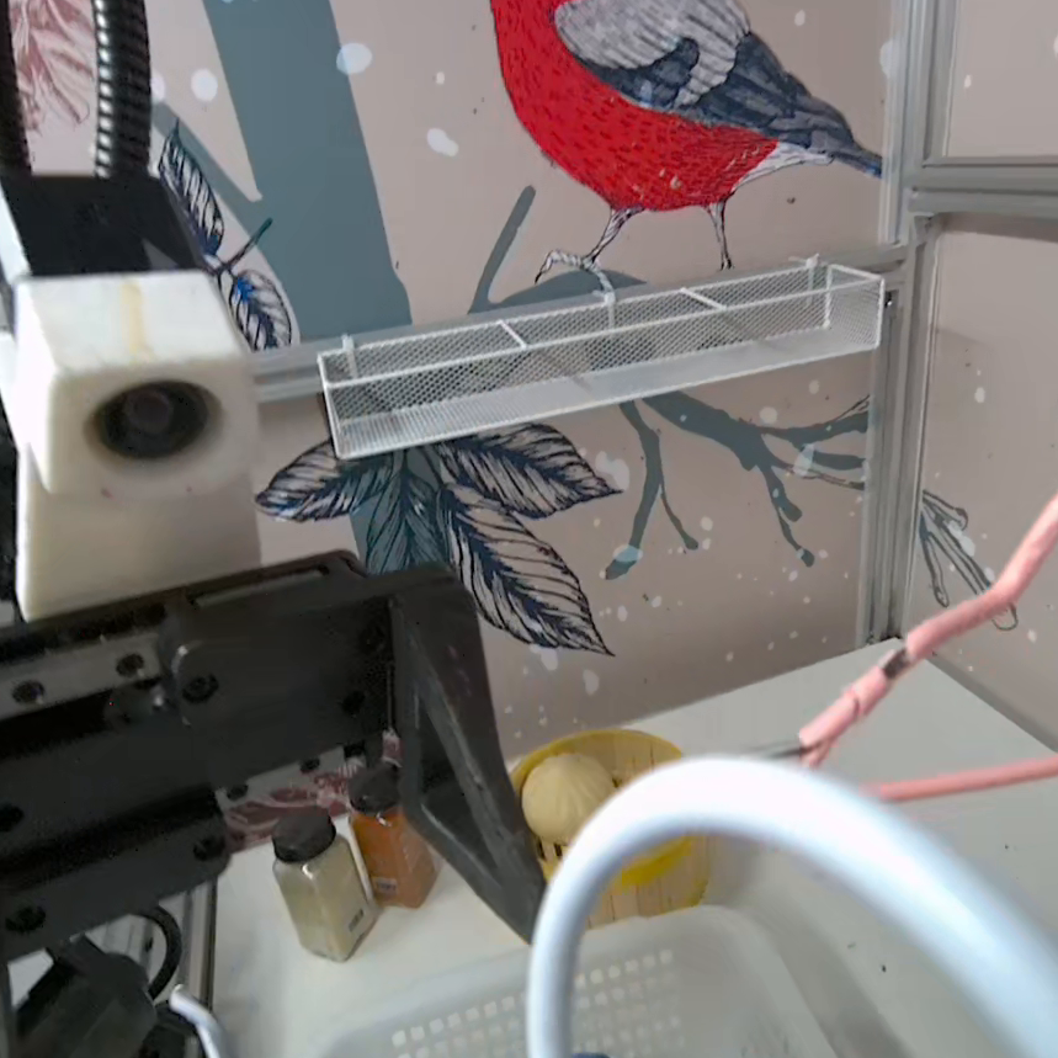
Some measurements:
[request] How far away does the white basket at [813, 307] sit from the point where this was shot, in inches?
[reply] 28.4 inches
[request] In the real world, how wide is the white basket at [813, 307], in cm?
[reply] 8.9 centimetres
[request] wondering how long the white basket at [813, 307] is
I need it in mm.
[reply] 465 millimetres
